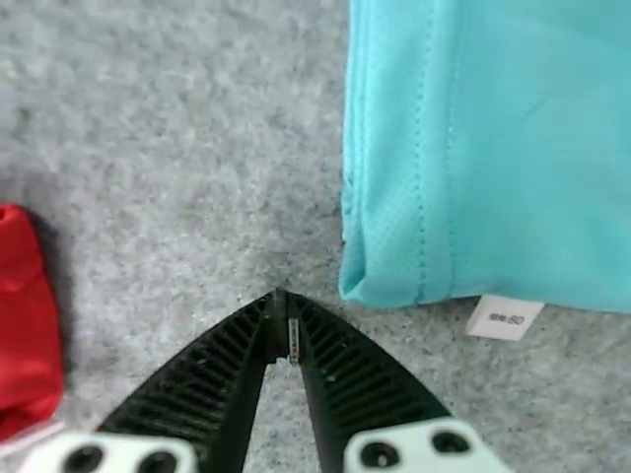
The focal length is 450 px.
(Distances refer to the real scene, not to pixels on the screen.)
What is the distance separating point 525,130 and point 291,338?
75 mm

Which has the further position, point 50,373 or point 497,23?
point 50,373

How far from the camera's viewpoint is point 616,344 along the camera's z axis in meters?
0.129

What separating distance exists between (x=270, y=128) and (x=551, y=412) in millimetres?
120

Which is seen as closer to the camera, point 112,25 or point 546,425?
point 112,25

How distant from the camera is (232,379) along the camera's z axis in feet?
0.305

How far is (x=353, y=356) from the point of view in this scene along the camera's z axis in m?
0.099

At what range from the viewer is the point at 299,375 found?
0.133 meters

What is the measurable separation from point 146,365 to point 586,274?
0.396 feet

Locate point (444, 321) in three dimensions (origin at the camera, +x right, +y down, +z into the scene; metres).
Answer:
(0.039, 0.025, 0.126)

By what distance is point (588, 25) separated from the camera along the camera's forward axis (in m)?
0.097

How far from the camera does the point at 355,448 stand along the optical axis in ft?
0.238

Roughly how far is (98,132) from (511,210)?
101mm

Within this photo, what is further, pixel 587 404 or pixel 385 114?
pixel 587 404

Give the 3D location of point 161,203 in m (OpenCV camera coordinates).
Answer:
(-0.036, -0.007, 0.114)

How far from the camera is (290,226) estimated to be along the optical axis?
11.6 centimetres

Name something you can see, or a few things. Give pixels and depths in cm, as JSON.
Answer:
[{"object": "teal shirt", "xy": [473, 148], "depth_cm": 10.4}, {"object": "small white tag", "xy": [505, 317], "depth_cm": 12.4}, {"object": "red shirt", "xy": [25, 315], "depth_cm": 11.7}]

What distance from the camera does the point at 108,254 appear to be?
11.9cm
